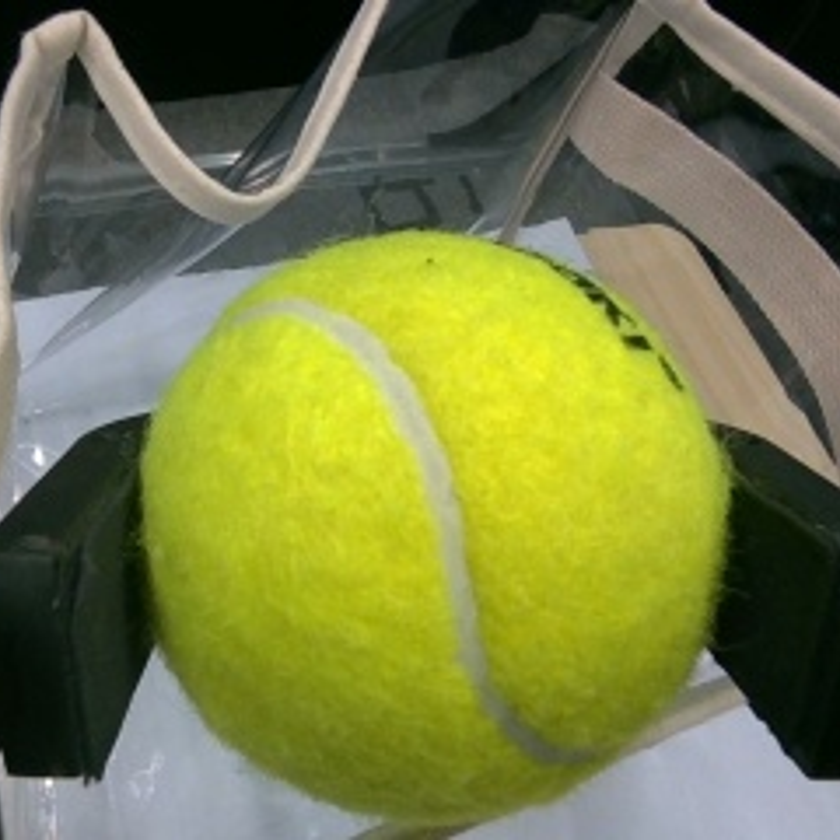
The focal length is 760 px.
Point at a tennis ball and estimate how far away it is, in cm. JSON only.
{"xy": [432, 463], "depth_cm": 6.4}
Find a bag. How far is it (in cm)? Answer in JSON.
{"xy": [603, 131], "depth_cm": 24.3}
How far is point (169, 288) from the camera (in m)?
0.38
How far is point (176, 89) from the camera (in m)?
1.15
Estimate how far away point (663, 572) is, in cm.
6.9
